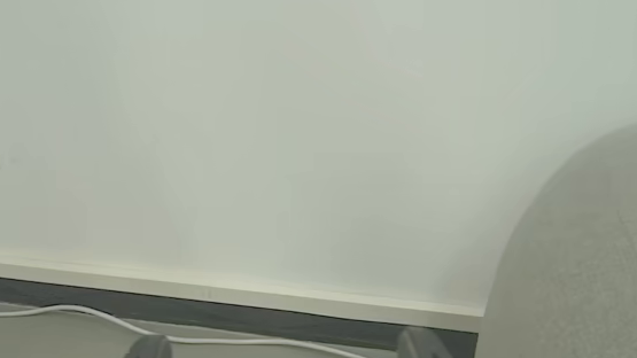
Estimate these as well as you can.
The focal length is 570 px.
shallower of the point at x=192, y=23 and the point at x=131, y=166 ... point at x=192, y=23
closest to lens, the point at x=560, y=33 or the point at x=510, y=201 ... point at x=560, y=33
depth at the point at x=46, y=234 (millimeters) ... 705
